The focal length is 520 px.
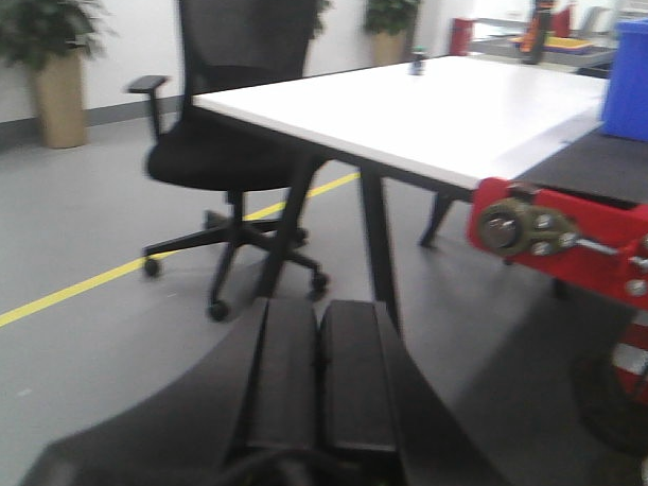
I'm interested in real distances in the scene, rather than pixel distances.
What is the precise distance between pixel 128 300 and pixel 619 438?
1387 millimetres

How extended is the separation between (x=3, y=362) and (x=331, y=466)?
1.559 metres

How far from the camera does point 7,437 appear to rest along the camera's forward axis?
3.794 feet

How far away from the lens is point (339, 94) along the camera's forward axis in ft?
4.153

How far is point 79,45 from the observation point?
2.802 metres

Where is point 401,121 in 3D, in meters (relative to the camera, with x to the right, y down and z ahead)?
(0.155, -0.245, 1.056)

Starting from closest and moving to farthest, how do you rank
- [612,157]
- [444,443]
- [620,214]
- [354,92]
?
[444,443], [620,214], [612,157], [354,92]

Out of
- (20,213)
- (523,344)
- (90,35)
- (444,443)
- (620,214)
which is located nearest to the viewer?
(444,443)

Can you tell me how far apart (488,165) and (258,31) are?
3.981 ft

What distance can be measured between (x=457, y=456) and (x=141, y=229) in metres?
2.155

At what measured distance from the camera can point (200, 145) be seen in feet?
5.216

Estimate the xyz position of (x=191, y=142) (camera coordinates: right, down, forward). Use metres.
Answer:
(-0.412, -0.312, 1.612)

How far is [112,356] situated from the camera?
4.639 feet

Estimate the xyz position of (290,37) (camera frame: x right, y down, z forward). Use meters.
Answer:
(-0.116, -0.700, 1.769)

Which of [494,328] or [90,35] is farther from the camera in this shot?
[90,35]

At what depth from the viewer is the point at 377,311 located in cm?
11.6

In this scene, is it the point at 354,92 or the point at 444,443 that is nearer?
the point at 444,443

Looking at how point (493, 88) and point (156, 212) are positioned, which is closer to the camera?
point (493, 88)

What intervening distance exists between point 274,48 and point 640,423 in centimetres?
152.0

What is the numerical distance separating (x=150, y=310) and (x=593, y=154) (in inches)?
50.92

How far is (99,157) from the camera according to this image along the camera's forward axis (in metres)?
2.811

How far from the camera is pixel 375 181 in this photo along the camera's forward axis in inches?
39.69

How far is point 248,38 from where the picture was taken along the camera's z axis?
177.3 centimetres
